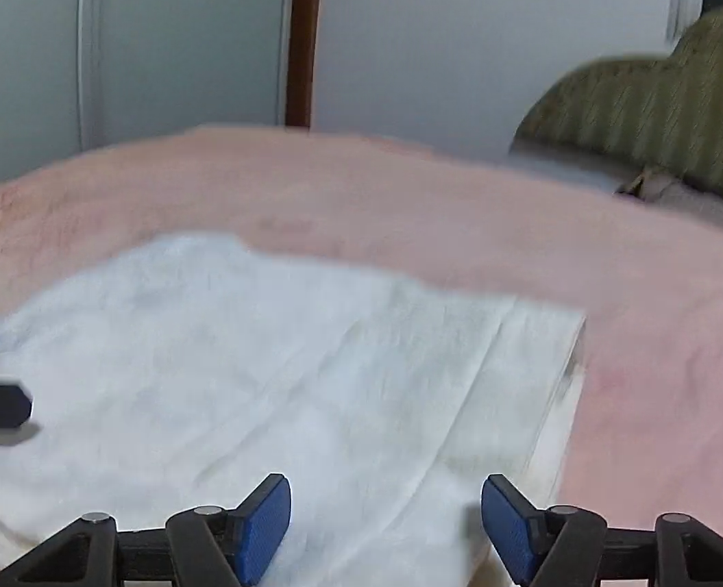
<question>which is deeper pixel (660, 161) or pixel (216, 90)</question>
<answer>Pixel (216, 90)</answer>
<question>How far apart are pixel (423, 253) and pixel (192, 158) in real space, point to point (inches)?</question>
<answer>16.3 in</answer>
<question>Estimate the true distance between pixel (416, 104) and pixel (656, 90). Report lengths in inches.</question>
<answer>30.5 in</answer>
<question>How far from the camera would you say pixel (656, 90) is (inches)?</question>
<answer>47.0 in</answer>
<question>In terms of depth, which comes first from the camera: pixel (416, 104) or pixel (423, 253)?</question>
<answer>Pixel (423, 253)</answer>
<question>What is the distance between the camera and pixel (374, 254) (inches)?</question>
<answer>16.9 in</answer>
